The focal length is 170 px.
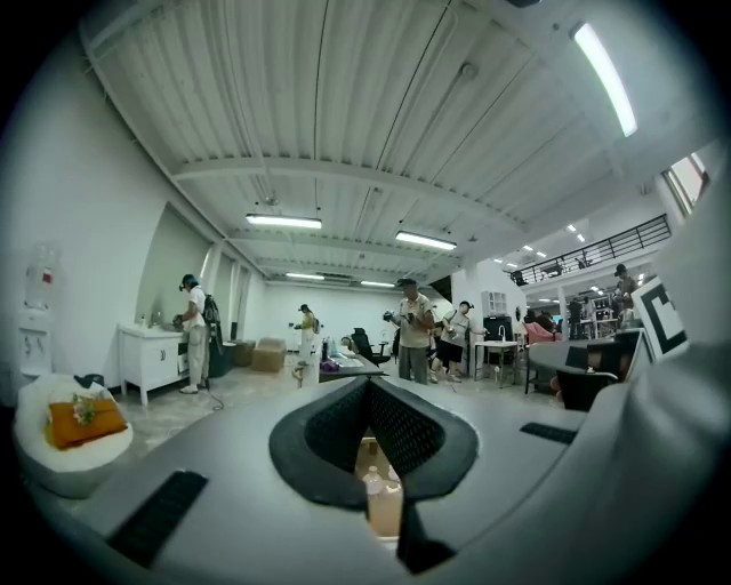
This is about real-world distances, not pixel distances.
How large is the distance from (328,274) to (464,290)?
3.980 m

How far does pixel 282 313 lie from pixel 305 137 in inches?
187.98

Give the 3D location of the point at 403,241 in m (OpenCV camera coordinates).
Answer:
(0.830, -1.070, 3.625)

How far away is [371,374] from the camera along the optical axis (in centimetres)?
122.6

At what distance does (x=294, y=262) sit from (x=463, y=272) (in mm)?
4850

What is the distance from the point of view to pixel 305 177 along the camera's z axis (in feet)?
6.398

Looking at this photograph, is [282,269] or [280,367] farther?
[282,269]

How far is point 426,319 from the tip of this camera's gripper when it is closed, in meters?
2.078

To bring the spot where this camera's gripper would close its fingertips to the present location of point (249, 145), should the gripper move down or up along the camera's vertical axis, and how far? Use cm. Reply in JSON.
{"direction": "up", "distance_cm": 167.4}

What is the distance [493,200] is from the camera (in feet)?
6.796

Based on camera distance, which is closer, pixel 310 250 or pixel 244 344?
pixel 244 344

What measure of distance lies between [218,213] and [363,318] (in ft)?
15.160

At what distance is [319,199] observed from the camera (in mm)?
2381

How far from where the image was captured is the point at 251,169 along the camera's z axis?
1513mm

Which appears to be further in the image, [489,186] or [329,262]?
[329,262]

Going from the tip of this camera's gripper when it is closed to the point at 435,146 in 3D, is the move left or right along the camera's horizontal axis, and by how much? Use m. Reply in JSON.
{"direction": "right", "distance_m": 0.739}

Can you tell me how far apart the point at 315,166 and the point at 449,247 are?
2.615m

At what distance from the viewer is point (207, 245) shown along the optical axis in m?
2.711

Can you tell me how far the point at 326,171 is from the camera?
5.492 feet

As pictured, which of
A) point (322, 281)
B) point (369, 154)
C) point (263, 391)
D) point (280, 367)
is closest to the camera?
point (369, 154)

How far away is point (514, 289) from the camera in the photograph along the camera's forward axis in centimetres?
488.6

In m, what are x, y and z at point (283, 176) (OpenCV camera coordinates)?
(-1.063, -1.494, 1.893)

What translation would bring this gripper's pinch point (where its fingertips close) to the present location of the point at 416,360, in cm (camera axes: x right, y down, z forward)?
(64.8, 84.7, 198.6)

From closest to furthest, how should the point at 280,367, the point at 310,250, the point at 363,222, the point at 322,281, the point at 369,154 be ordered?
1. the point at 369,154
2. the point at 363,222
3. the point at 280,367
4. the point at 310,250
5. the point at 322,281

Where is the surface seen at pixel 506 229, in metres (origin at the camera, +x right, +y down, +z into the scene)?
(2.736, -1.201, 2.704)

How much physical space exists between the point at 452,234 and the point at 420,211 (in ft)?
3.481

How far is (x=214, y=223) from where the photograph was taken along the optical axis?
2.427 metres
